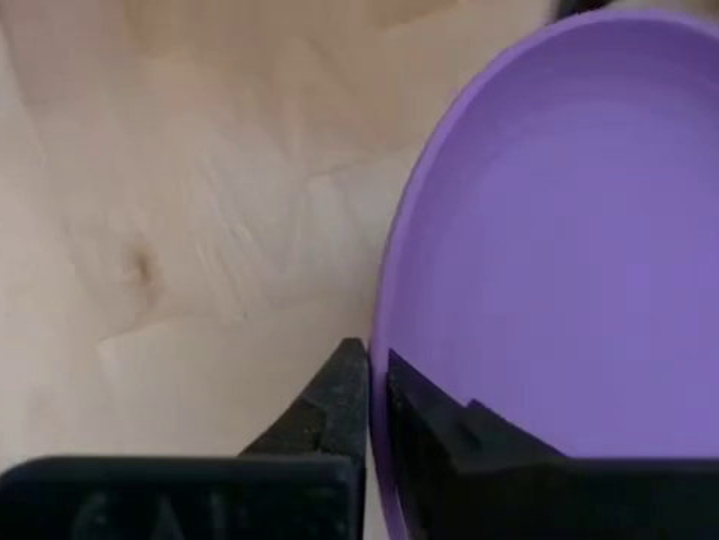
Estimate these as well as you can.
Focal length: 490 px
Q: In three-dimensional space, how far apart are pixel column 599, row 285 and pixel column 258, row 284?
(A) 0.208 m
(B) 0.108 m
A: (B) 0.108 m
Q: What depth would a depth sensor at the camera report for pixel column 258, row 284?
(A) 0.242 m
(B) 0.171 m
A: (B) 0.171 m
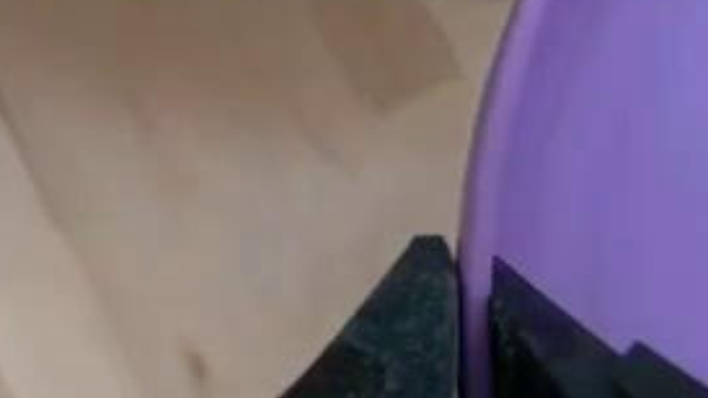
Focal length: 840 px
Q: In three-dimensional space, how far apart are pixel column 647, row 339 and pixel column 306, row 55?
(A) 0.180 m
(B) 0.379 m
(C) 0.261 m
(D) 0.549 m
A: (C) 0.261 m
Q: What depth would a depth sensor at the camera report for pixel column 99, row 52?
(A) 0.179 m
(B) 0.364 m
A: (B) 0.364 m
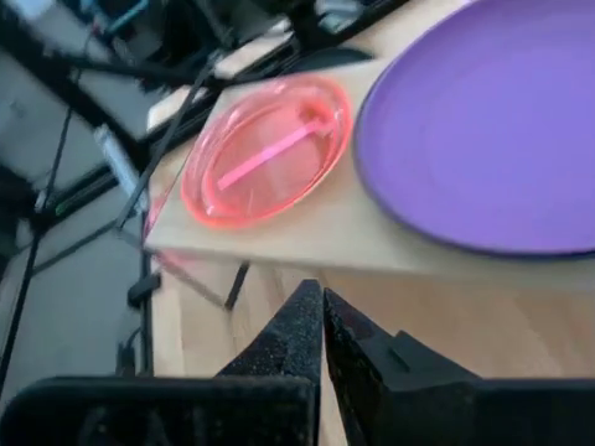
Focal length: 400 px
Q: In three-dimensional space, how far apart are pixel column 198, row 114 and pixel column 527, row 35?
(A) 1.123 m
(B) 0.545 m
A: (B) 0.545 m
Q: What depth would a depth sensor at the camera report for pixel column 198, row 114?
(A) 0.691 m
(B) 0.979 m
A: (A) 0.691 m
